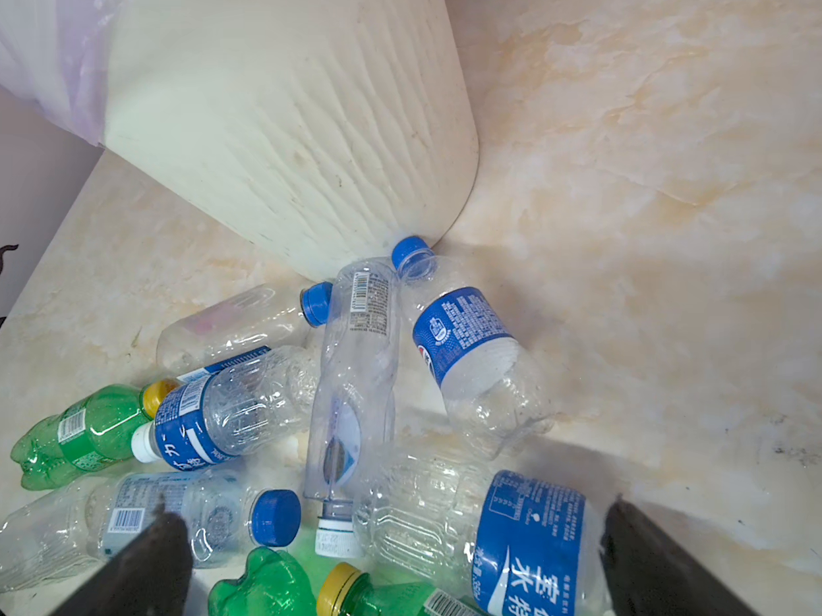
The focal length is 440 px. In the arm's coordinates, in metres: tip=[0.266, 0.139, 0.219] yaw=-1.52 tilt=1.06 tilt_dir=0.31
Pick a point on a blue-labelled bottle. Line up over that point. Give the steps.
Blue-labelled bottle: at (521, 545)
Where the gripper would land: (513, 543)
Gap right in the picture ≈ 0.004 m
Gap up in the picture ≈ 0.000 m
Picture right, in the arm's axes = (cos(yaw), sin(yaw)) = (cos(-1.52), sin(-1.52)) = (0.051, -0.999)
Picture up, in the arm's axes = (-sin(yaw), cos(yaw)) = (0.999, 0.051)
Move = gap right × picture right + gap up × picture up = 0.004 × (0.051, -0.999) + 0.000 × (0.999, 0.051) = (0.000, -0.004) m
New position = tip + move = (0.266, 0.139) + (0.000, -0.004) = (0.266, 0.135) m
Distance to move = √(0.000² + (-0.004)²) = 0.004 m
Lined up before moving (within 0.02 m)? 0.004 < 0.02, so yes
